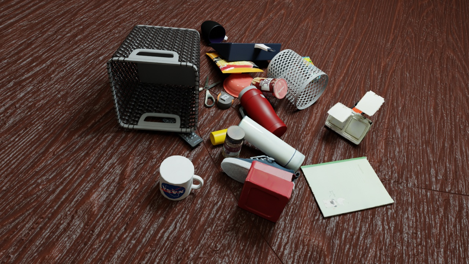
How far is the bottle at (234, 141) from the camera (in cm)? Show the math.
Edge pixels: (237, 125), (229, 157)
True size across the view ≈ 10.0 cm
Size in pixels = √((237 − 229)² + (157 − 125)²) = 33 px
Focal length ≈ 340 px
Distance = focal length × true size / size in pixels = 340 × 10.0 / 33 = 103.0 cm
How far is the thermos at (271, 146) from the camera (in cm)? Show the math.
Edge pixels: (239, 123), (300, 165)
True size across the view ≈ 23.4 cm
Size in pixels = √((300 − 239)² + (165 − 123)²) = 74 px
Distance = focal length × true size / size in pixels = 340 × 23.4 / 74 = 107.5 cm
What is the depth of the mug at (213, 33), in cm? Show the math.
Edge pixels: (201, 32), (225, 32)
True size across the view ≈ 10.3 cm
Size in pixels = 225 − 201 = 24 px
Distance = focal length × true size / size in pixels = 340 × 10.3 / 24 = 145.9 cm
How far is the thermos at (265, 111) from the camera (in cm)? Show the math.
Edge pixels: (242, 89), (280, 137)
True size across the view ≈ 21.0 cm
Size in pixels = √((280 − 242)² + (137 − 89)²) = 61 px
Distance = focal length × true size / size in pixels = 340 × 21.0 / 61 = 117.0 cm
